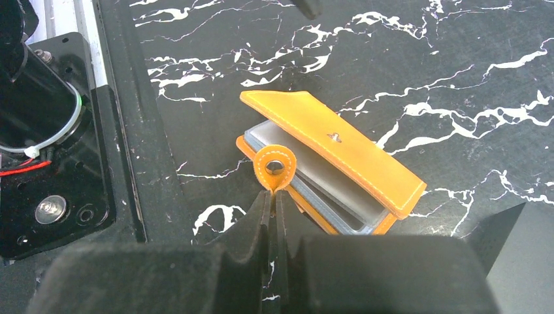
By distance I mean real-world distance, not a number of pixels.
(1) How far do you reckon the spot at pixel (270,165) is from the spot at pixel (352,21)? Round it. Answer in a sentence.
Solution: The spot at pixel (270,165) and the spot at pixel (352,21) are 19 centimeters apart.
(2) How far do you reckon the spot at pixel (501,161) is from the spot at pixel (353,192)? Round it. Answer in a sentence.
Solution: The spot at pixel (501,161) and the spot at pixel (353,192) are 13 centimeters apart.
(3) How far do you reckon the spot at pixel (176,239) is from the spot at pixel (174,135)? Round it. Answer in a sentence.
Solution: The spot at pixel (176,239) and the spot at pixel (174,135) are 8 centimeters apart.
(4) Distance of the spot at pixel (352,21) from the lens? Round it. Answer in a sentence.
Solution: Relative to the camera, the spot at pixel (352,21) sits at a depth of 26 centimeters.
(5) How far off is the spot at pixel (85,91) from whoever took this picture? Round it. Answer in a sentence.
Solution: The estimated depth of the spot at pixel (85,91) from the camera is 24 centimeters.
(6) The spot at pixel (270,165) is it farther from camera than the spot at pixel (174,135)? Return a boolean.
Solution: false
